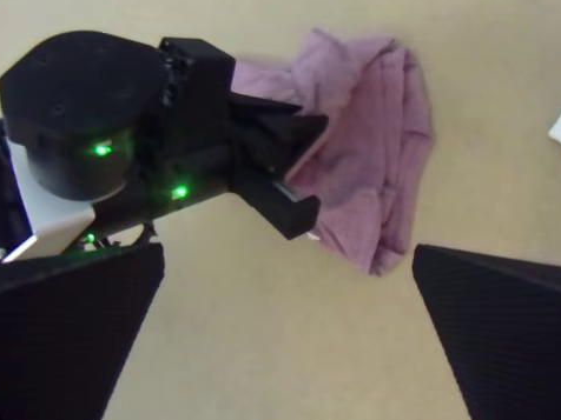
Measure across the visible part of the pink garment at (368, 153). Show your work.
Physical size ≈ 21.2 cm
Opposite edges: (305, 41), (410, 228)
Size in pixels = √((410 - 305)² + (228 - 41)²) = 214 px
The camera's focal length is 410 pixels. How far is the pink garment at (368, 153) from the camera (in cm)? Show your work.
Depth = focal length × physical size / size in pixels = 410 × 21.2 / 214 = 40.6 cm
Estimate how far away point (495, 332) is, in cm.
6.7
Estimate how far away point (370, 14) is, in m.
0.41
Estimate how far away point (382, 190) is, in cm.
37.0
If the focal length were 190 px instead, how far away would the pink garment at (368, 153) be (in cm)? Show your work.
Depth = focal length × physical size / size in pixels = 190 × 21.2 / 214 = 18.8 cm
